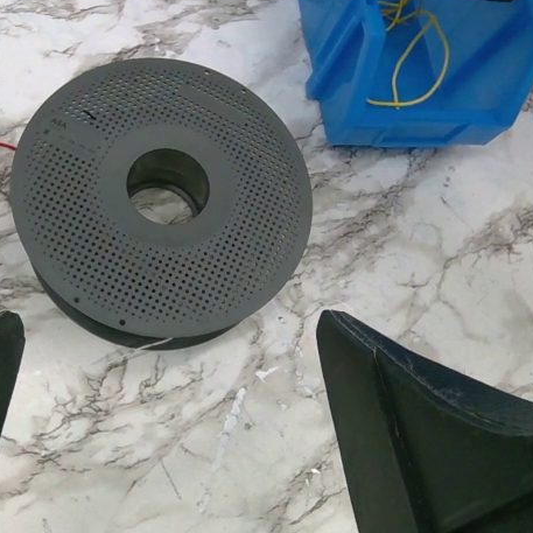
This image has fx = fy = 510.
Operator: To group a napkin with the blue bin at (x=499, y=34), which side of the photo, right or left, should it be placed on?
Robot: Right
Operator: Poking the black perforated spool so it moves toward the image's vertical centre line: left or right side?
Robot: Left
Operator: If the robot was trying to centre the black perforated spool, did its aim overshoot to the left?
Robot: No
